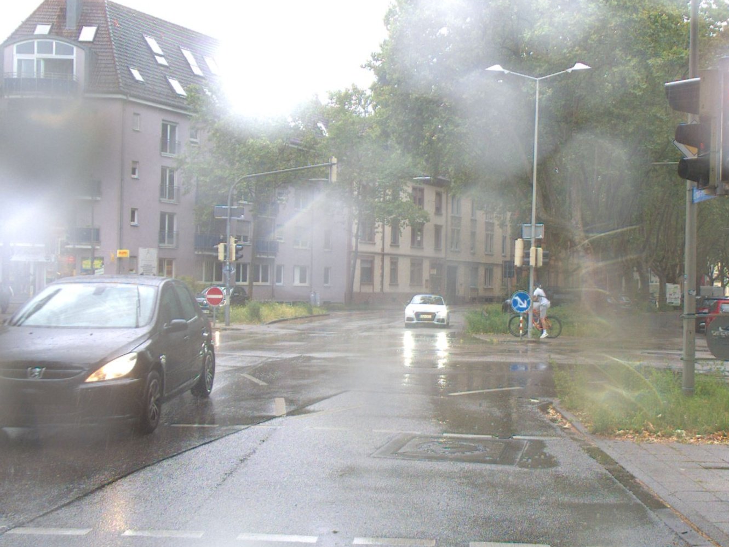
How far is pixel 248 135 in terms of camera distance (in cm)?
5681

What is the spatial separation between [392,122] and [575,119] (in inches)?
282

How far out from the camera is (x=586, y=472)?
7.30 meters

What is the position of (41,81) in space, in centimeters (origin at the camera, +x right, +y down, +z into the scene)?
(-1879, -1069, 5304)

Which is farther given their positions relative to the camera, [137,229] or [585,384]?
[137,229]

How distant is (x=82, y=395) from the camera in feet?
28.0

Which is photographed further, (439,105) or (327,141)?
(327,141)

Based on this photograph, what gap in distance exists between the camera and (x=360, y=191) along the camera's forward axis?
66649 mm

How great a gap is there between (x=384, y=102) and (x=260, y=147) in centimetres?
1745

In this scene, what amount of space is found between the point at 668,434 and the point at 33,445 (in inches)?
247

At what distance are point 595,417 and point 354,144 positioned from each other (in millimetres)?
55416

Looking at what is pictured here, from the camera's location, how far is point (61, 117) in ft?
183

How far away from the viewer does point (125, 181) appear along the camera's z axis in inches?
2124

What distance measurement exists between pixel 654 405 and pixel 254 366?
21414 millimetres

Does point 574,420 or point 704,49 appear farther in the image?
point 574,420

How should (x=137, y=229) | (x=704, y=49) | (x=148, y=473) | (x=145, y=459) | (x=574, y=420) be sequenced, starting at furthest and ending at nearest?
(x=137, y=229)
(x=574, y=420)
(x=148, y=473)
(x=145, y=459)
(x=704, y=49)

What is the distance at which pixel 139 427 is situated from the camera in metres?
8.96

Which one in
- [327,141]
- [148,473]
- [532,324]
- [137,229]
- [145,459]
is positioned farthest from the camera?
[327,141]

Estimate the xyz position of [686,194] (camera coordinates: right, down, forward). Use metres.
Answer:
(2.63, -0.61, 7.09)

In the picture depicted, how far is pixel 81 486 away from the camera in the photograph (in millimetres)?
8428

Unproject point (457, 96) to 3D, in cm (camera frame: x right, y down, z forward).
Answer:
(354, -644, 3370)

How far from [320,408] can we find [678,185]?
5047 mm

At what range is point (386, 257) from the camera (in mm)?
77957
